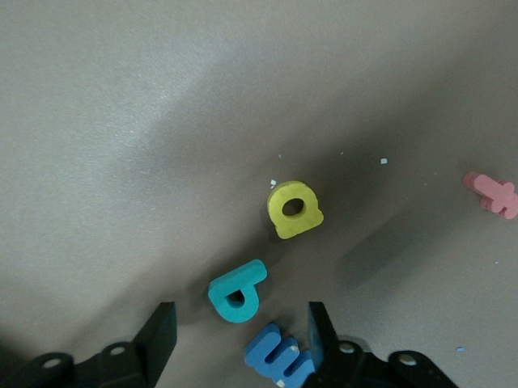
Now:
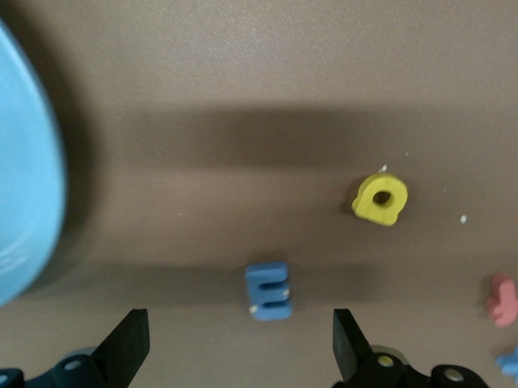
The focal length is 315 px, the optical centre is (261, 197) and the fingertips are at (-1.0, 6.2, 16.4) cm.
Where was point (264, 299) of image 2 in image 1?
[281, 369]
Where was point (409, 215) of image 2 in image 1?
[332, 198]
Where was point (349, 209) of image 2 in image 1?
[275, 237]
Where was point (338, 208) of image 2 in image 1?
[268, 240]
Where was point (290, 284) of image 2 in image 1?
[293, 336]
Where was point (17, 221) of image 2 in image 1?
out of view
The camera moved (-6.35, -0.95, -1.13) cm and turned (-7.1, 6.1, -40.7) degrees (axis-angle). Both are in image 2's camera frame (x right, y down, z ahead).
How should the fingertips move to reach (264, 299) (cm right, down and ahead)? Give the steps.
In image 1: (281, 369)
Lens distortion: small
Without the rotation = (281, 369) rotated by (7.1, -6.1, 40.7) degrees = (150, 289)
Shift in x = 150 - 264 = -114 px
Pixels from centre = 150 - 261 = -111 px
Depth = (focal length * move right - pixels from centre * move ahead) / shift = (315 * (-6.35) - (-111) * (-1.13)) / (-114) = (-2000.25 - 125.43) / (-114) = -2125.68 / (-114) = 18.6 cm
Right of the camera = (x - centre x) * depth / focal length = (264 - 261) * 18.6 / 315 = 0.2 cm
Down from the camera = (y - centre y) * depth / focal length = (299 - 197) * 18.6 / 315 = 6.0 cm
From the fingertips = (right, down, depth) - fingertips = (0.2, 6.0, 18.6) - (-1.0, 6.2, 16.4) = (1.2, -0.2, 2.2) cm
Is that point where the fingertips would close? no
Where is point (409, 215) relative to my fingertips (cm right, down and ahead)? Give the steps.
In image 1: (332, 198)
Lens distortion: small
Without the rotation = (332, 198) rotated by (7.1, -6.1, 40.7) degrees = (296, 196)
Shift in x = 296 - 409 = -113 px
Pixels from centre = 296 - 261 = 35 px
Depth = (focal length * move right - pixels from centre * move ahead) / shift = (315 * (-6.35) - 35 * (-1.13)) / (-113) = (-2000.25 - (-39.55)) / (-113) = -1960.7 / (-113) = 17.4 cm
Right of the camera = (x - centre x) * depth / focal length = (409 - 261) * 17.4 / 315 = 8.2 cm
Down from the camera = (y - centre y) * depth / focal length = (215 - 197) * 17.4 / 315 = 1.0 cm
From the fingertips = (right, down, depth) - fingertips = (8.2, 1.0, 17.4) - (-1.0, 6.2, 16.4) = (9.2, -5.2, 1.0) cm
Is that point where the fingertips would close? no
